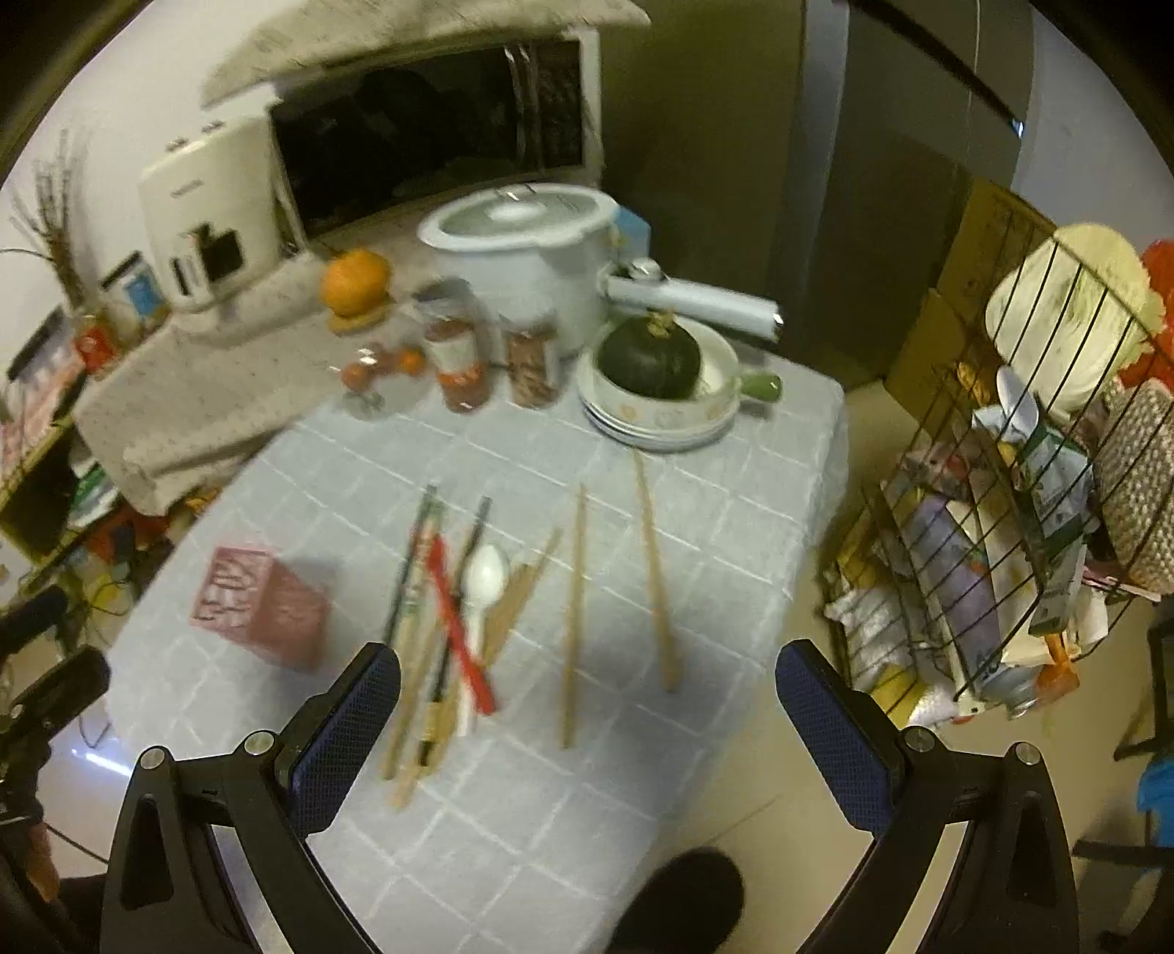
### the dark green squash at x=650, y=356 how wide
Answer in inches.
3.8 inches

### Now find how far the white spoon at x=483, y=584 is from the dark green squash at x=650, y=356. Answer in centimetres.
24.9 centimetres

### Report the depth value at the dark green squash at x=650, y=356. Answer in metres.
0.388 metres

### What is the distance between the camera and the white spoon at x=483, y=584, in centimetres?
37.3 centimetres

